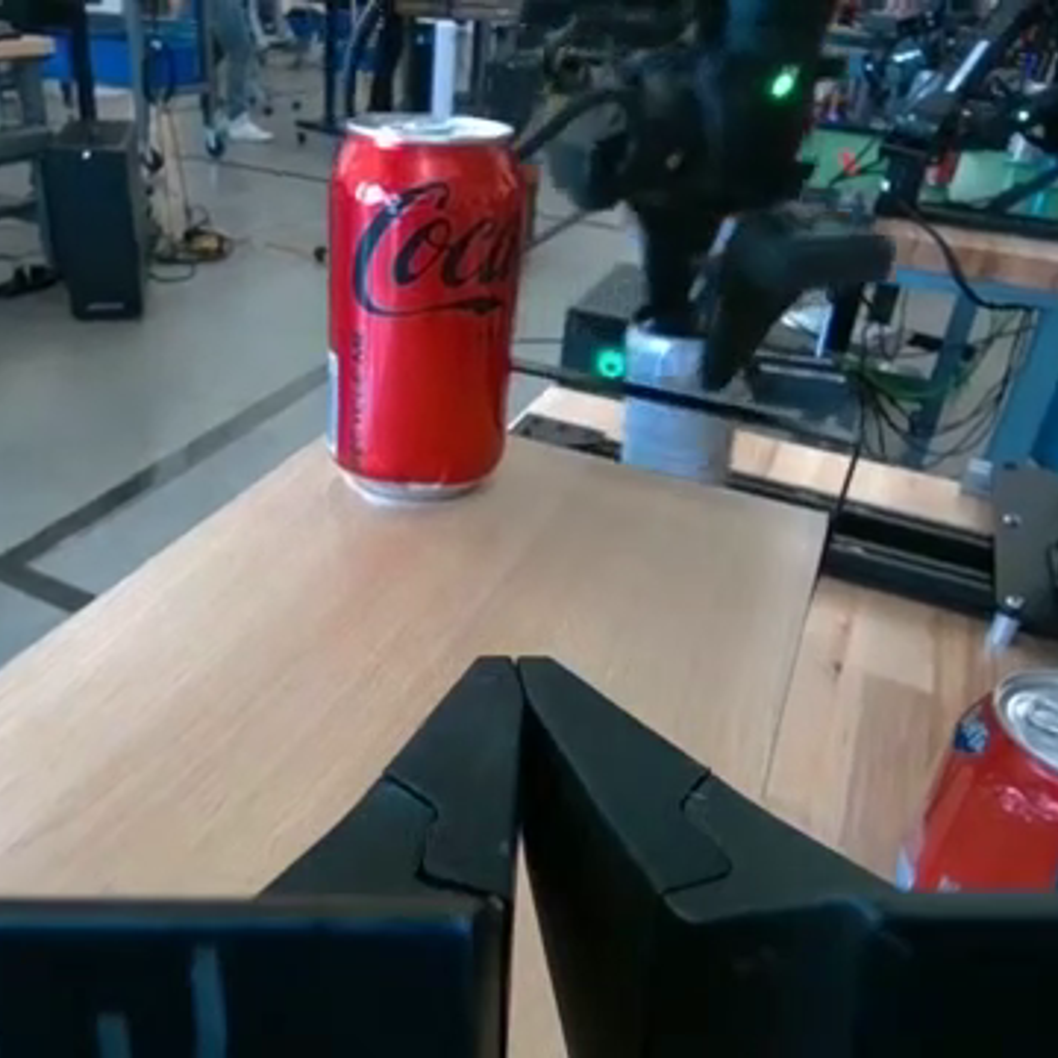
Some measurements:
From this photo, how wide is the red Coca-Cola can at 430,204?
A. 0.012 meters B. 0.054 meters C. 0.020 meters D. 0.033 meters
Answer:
B. 0.054 meters
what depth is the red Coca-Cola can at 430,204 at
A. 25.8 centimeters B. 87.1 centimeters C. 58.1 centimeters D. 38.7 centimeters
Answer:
A. 25.8 centimeters
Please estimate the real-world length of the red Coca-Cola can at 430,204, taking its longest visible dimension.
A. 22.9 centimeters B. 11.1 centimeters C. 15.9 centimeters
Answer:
B. 11.1 centimeters
